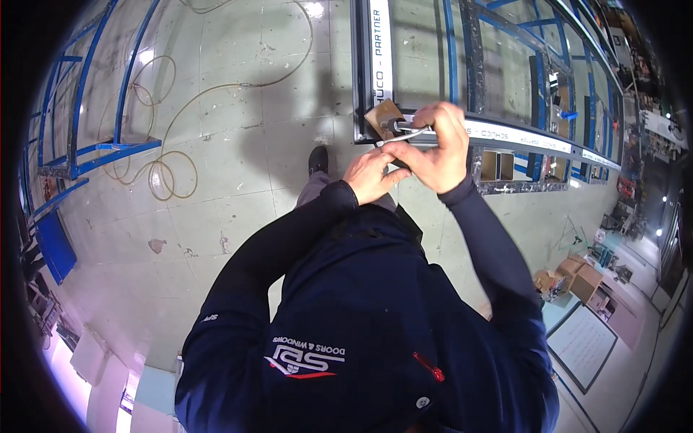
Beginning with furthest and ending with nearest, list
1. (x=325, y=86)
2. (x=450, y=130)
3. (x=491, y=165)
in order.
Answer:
(x=325, y=86)
(x=491, y=165)
(x=450, y=130)

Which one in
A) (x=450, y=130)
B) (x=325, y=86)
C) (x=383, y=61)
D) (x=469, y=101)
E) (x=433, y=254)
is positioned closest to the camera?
(x=450, y=130)

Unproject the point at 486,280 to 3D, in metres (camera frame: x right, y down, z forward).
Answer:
(0.213, 0.106, 0.312)

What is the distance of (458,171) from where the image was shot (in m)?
0.26

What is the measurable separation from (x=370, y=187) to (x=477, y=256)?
0.22 meters

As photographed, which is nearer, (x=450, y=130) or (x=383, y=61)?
(x=450, y=130)

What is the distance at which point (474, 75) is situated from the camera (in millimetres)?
472

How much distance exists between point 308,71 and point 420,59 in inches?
28.23

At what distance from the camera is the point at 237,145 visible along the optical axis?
1097 mm

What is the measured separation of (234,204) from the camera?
123.8cm

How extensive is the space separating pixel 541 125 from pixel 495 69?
1096 millimetres

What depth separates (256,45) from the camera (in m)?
0.89

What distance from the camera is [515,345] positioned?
18.6cm

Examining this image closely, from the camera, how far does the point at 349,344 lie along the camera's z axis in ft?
0.56

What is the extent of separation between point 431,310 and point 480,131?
46.4 cm

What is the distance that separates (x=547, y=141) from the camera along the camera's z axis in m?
0.55

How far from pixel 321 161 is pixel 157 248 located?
1.42 m

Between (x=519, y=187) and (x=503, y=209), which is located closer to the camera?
(x=519, y=187)

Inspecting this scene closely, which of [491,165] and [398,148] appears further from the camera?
[491,165]

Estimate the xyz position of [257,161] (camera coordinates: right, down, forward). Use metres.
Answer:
(-0.578, -0.321, 1.169)

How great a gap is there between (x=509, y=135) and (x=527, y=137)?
105 mm

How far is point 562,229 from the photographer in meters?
2.37

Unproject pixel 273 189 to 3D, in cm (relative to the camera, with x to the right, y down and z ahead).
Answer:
(-50.9, -16.3, 126.8)
